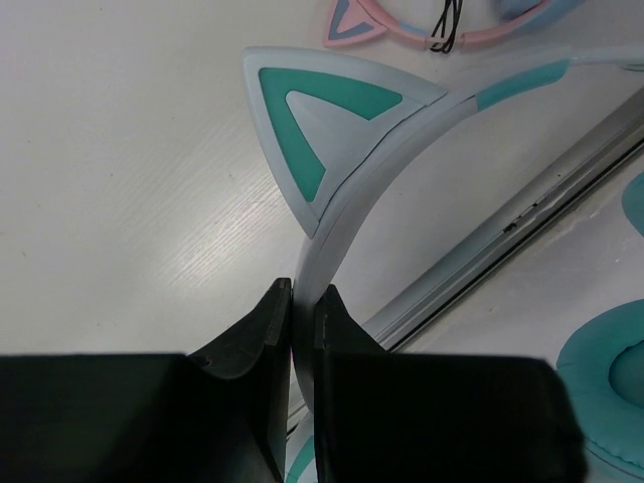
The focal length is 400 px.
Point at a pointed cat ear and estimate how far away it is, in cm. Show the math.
Position in the image: (352, 25)
Opposite edges: (328, 24), (380, 24)
Span in the image = 380 - 328 = 52 px
Physical span ~ 4.1 cm
Distance from the camera = focal length * physical span / span in the image = 400 * 4.1 / 52 = 31.5 cm
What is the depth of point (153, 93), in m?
0.345
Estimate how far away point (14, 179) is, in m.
0.361
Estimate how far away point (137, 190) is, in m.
0.360
